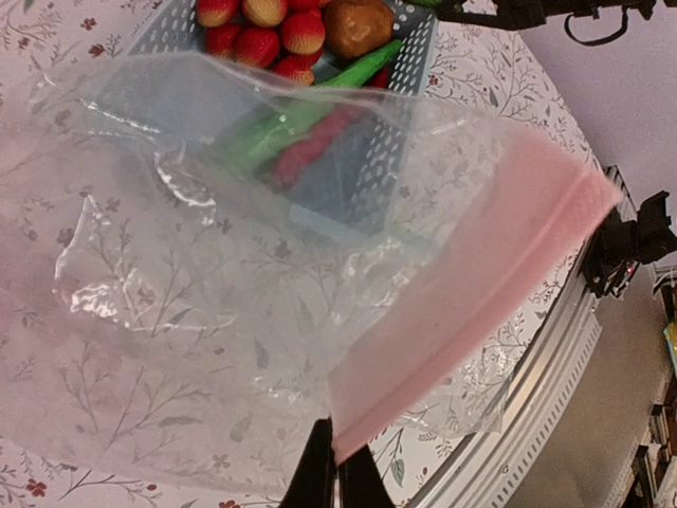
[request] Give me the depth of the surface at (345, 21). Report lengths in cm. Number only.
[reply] 29
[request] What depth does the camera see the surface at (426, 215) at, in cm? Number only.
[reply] 34
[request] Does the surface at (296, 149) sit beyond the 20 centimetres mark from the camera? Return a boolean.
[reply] true
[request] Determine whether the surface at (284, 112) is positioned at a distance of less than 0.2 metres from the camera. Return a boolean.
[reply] false
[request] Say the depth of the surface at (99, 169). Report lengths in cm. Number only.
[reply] 24
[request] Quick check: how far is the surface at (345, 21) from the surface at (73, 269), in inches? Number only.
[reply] 12
